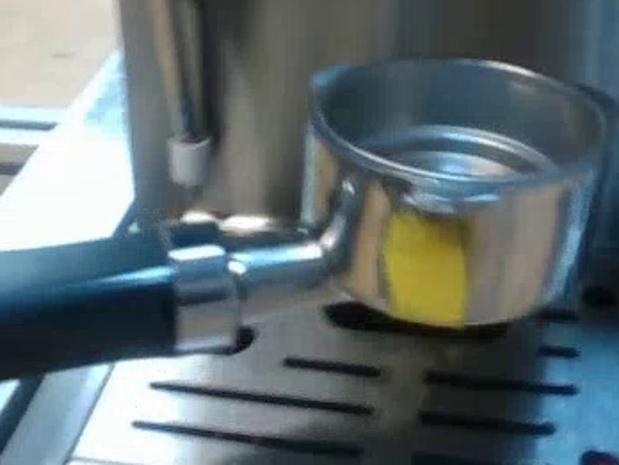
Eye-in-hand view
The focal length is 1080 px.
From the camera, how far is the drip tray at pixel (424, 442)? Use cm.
The drip tray at pixel (424, 442) sits about 29.0 cm away.

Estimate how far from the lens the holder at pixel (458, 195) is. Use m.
0.195 m, roughly.

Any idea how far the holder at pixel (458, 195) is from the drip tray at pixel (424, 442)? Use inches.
4.5 in or so.

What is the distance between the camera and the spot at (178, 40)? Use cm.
Roughly 33.6 cm.

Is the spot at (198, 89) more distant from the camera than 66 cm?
no

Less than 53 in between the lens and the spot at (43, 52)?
yes

